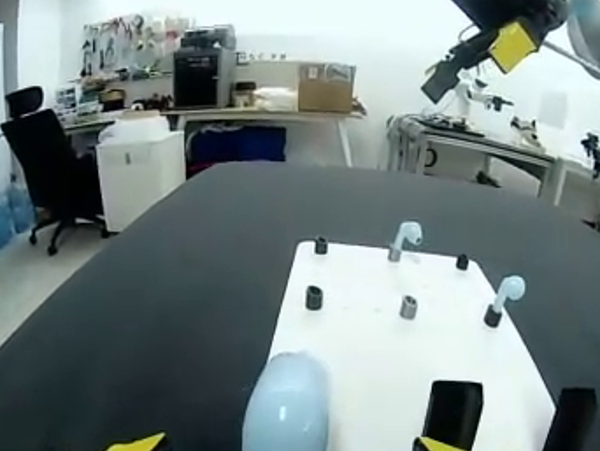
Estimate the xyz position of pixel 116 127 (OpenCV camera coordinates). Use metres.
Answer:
(-1.080, -0.639, 1.993)

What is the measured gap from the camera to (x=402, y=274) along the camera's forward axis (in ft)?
0.91

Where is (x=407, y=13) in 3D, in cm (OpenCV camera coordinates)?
(85.6, -178.8, 259.6)

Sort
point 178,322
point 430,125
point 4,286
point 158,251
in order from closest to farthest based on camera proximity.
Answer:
point 178,322 → point 158,251 → point 4,286 → point 430,125

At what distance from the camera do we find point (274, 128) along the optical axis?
2847 millimetres

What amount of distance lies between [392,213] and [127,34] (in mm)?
3412

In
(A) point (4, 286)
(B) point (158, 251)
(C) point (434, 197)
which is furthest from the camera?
(A) point (4, 286)

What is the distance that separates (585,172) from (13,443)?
10.657 feet

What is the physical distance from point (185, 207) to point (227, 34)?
2.54m

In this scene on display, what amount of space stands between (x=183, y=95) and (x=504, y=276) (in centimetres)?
267.5

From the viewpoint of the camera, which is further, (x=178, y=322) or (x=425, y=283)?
(x=425, y=283)

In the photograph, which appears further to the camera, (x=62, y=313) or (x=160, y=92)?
(x=160, y=92)

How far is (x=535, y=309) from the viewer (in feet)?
0.83

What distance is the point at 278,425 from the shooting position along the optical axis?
0.08 metres

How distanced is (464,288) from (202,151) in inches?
107.43

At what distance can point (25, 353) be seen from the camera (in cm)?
18.1

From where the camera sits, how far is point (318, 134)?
2996 mm

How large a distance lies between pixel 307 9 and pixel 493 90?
1.63 meters

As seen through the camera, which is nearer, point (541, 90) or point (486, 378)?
point (486, 378)

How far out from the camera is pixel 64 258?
1982 mm

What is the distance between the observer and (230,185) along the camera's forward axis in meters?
0.53

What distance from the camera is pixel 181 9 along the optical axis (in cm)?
274.2

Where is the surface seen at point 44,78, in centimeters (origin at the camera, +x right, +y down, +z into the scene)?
(-238.9, -157.6, 275.9)
